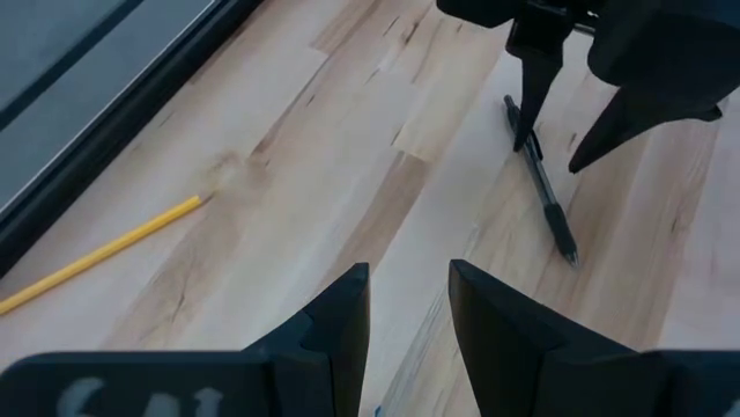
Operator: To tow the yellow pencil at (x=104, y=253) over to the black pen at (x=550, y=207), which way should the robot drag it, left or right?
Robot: right
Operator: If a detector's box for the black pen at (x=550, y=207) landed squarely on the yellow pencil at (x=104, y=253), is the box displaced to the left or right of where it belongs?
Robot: left
